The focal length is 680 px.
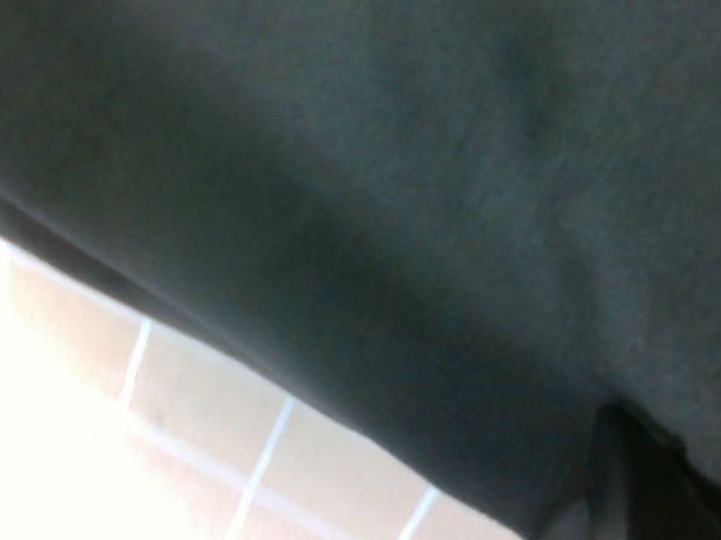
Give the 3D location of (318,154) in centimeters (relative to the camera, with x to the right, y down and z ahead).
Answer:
(-0.8, -2.2, 13.3)

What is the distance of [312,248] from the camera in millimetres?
138

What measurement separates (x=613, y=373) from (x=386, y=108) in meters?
0.06

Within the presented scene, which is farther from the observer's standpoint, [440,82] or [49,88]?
[49,88]

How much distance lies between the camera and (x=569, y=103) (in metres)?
0.12

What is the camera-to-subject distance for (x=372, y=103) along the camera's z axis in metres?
0.13

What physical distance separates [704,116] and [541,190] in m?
0.03

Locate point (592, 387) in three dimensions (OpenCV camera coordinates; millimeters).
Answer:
(42, 21, 120)

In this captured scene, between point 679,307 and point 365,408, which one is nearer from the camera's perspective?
point 679,307

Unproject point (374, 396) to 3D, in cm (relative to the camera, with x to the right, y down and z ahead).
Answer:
(0.3, 2.5, 13.6)

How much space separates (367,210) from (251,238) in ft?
0.09

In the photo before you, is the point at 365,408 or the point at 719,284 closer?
the point at 719,284

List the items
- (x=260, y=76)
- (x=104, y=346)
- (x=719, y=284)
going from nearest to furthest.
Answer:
(x=719, y=284)
(x=260, y=76)
(x=104, y=346)

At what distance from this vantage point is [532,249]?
12.2 centimetres

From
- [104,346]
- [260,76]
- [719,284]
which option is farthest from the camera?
[104,346]

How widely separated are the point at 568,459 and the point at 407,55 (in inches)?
3.13

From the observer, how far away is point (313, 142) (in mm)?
133

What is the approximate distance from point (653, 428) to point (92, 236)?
123 mm

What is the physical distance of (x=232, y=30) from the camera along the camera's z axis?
13.4cm

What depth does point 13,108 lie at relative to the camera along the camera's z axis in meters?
0.15

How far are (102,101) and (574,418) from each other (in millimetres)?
114

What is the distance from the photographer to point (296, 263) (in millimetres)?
140

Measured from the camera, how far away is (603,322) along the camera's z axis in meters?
0.12
